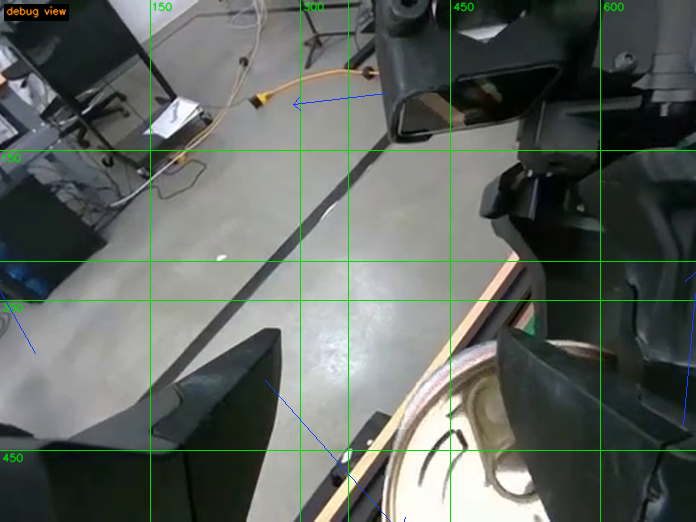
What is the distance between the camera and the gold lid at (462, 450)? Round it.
16 centimetres

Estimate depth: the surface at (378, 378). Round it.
137 centimetres

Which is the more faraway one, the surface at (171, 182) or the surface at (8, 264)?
the surface at (171, 182)

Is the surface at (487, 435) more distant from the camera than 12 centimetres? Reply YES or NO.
YES

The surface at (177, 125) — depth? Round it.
277 centimetres

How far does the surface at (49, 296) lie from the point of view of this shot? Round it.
235 centimetres

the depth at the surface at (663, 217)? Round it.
10 centimetres

